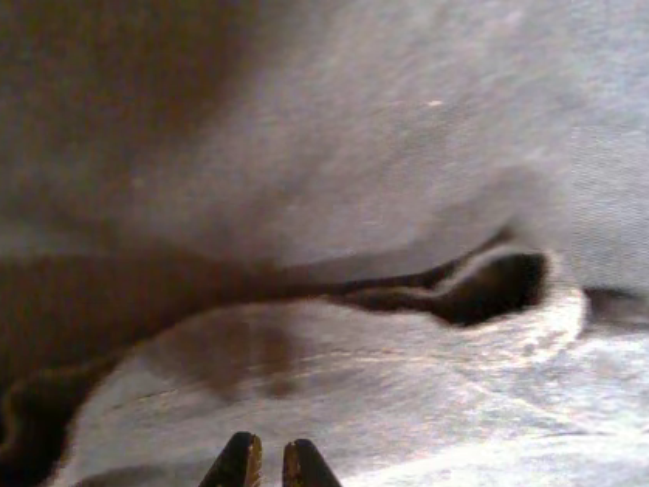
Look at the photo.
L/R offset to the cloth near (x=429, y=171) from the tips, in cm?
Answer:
2.0 cm right, more or less.
